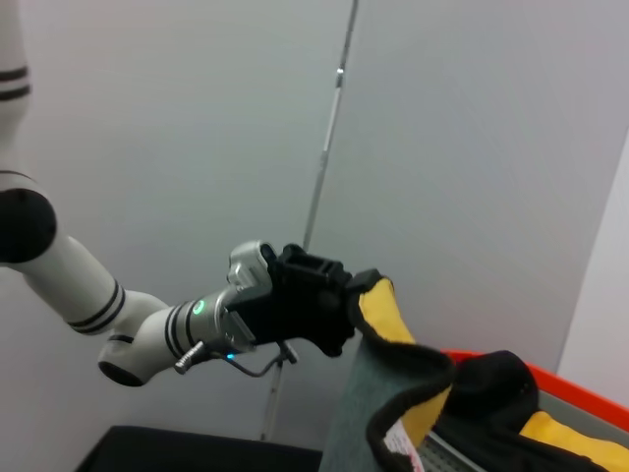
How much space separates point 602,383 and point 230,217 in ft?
1.661

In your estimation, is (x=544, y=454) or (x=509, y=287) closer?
(x=544, y=454)

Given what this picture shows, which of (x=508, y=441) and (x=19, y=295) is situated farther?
(x=19, y=295)

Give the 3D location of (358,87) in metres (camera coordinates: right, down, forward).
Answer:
(0.044, -0.179, 0.706)

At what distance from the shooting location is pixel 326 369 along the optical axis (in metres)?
0.774

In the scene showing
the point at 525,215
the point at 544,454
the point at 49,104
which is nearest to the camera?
the point at 544,454

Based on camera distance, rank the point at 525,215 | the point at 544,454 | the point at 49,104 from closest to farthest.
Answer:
the point at 544,454
the point at 49,104
the point at 525,215

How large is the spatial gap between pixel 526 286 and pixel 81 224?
1.851 feet

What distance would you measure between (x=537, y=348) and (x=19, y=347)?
0.659 meters

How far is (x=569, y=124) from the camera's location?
0.760 m

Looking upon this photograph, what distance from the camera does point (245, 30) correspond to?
2.213ft

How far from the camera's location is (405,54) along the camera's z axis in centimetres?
70.9

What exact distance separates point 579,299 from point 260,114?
1.600 ft

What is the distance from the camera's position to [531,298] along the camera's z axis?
0.801 m

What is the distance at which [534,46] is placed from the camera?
73.4cm

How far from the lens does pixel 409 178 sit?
0.739 metres

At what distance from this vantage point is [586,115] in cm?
76.1

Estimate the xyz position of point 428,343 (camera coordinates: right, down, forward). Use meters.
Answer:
(0.142, 0.140, 0.789)

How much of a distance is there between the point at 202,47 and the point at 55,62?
15.7 centimetres

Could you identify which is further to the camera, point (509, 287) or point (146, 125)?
point (509, 287)

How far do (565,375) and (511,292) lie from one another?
13.7 centimetres

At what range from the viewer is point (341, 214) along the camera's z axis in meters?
0.734

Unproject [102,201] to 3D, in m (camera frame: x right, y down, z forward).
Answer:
(-0.249, -0.042, 0.683)
